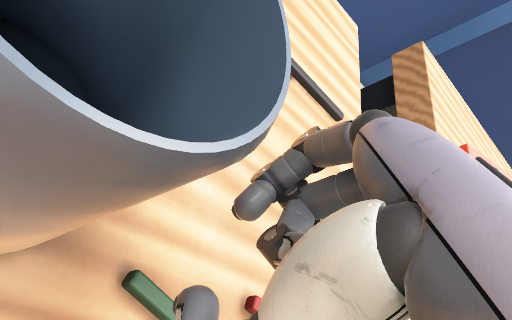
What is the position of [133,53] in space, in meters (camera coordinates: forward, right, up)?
(0.159, -0.047, 0.041)

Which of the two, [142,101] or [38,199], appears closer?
[38,199]

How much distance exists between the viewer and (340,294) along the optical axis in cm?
7.8

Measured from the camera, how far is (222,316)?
0.205 meters

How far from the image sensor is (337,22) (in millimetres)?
435

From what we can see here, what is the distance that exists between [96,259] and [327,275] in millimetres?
117

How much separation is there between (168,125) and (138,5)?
44 millimetres

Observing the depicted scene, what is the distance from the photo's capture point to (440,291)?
65 millimetres

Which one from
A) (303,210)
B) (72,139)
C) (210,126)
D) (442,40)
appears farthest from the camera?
(442,40)

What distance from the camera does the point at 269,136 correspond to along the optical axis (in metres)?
0.281

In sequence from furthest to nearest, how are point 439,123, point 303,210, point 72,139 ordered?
1. point 439,123
2. point 303,210
3. point 72,139

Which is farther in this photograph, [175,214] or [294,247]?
[175,214]

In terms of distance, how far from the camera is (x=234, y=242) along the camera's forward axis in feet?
0.743

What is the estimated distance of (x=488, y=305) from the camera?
58 mm

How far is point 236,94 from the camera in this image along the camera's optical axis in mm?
123

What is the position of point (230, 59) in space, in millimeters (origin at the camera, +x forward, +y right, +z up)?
(131, -8, 31)

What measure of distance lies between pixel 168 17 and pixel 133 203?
74mm

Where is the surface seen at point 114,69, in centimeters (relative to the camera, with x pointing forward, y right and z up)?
(16.8, -5.7, 3.6)

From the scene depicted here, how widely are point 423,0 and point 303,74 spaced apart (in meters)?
1.161

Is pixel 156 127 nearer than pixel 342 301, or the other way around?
pixel 342 301

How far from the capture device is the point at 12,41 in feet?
0.531

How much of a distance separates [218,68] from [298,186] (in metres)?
0.053

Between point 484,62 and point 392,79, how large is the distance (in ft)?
2.729
